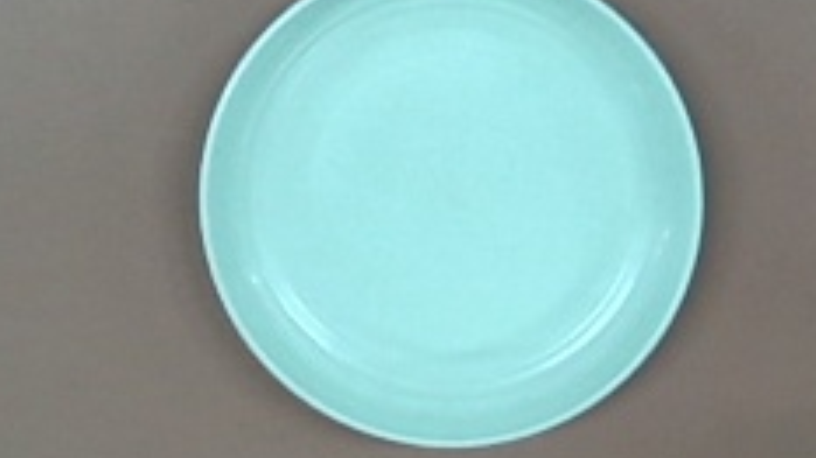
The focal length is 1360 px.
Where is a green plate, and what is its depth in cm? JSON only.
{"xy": [450, 201], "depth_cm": 55.5}
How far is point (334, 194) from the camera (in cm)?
55.4
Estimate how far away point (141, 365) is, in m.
0.574
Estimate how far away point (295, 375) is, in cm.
55.6
